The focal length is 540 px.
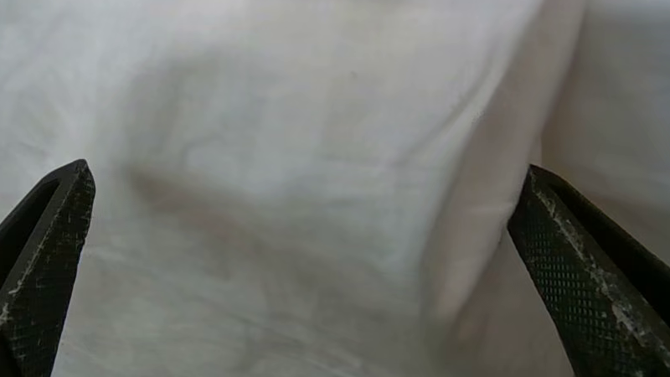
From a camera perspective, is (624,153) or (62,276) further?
(624,153)

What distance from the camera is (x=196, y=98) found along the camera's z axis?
118 mm

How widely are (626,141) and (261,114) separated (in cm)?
8.9

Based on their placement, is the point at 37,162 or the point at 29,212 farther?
the point at 37,162

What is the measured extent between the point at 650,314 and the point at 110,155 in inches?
4.85

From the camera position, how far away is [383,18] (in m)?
0.103

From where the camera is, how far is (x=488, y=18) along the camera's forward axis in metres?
0.101

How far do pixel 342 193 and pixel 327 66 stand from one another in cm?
2.8

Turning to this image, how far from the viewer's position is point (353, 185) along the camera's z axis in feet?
0.381

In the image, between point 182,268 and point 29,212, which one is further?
point 182,268

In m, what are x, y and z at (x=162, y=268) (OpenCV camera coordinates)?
(-0.054, 0.025, 0.162)

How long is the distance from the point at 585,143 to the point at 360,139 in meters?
0.068

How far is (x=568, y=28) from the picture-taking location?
121mm

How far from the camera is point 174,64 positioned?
0.379 ft

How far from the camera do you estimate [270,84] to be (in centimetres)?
11.1

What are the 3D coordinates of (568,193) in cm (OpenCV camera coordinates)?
(4.7, 0.1, 11.7)

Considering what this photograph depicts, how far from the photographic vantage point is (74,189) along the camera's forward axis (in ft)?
0.361

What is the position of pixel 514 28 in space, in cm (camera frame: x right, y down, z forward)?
(3.1, -2.8, 10.1)

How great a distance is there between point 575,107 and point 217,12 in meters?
0.090

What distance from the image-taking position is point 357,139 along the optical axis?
112 mm
